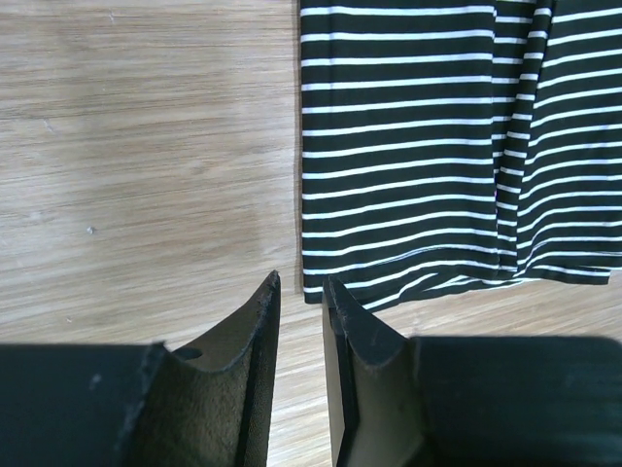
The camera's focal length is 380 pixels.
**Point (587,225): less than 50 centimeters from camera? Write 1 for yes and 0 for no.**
1

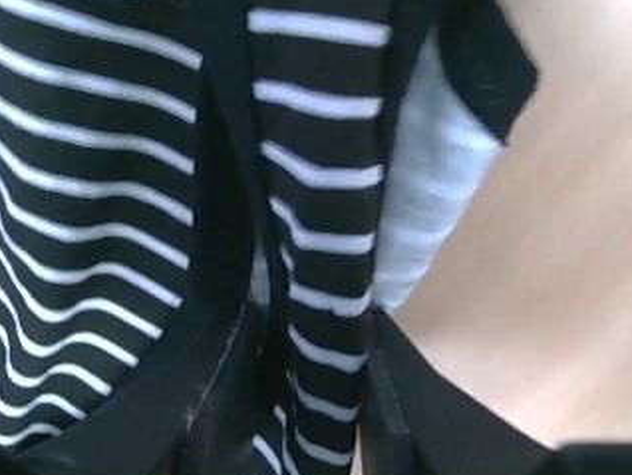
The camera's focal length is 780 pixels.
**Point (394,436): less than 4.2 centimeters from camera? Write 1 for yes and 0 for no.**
0

